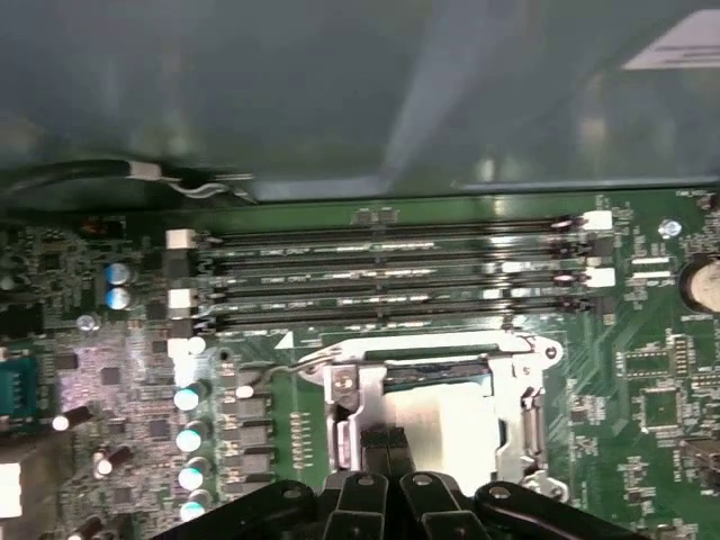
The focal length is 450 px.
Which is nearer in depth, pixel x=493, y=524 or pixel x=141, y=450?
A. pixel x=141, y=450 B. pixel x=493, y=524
B. pixel x=493, y=524
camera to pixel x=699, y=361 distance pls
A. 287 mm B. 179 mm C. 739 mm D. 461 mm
B. 179 mm
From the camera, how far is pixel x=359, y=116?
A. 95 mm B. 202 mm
A. 95 mm
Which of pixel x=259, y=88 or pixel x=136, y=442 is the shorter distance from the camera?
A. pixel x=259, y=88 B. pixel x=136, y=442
A. pixel x=259, y=88
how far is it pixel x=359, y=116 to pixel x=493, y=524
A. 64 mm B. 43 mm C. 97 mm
C. 97 mm
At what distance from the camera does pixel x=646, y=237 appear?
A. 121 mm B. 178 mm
B. 178 mm
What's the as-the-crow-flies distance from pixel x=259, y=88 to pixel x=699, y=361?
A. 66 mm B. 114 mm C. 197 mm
C. 197 mm
